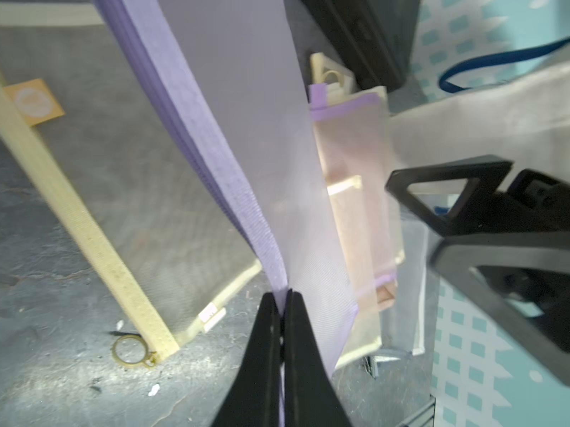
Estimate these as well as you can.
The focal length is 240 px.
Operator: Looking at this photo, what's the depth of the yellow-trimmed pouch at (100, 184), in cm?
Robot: 16.1 cm.
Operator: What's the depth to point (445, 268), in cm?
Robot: 10.9 cm.
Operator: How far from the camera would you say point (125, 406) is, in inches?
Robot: 6.9 in.
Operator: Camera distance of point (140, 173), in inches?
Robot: 7.0 in.
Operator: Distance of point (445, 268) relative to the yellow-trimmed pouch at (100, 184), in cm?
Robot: 20.9 cm.
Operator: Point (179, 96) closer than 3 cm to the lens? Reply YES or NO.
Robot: NO.
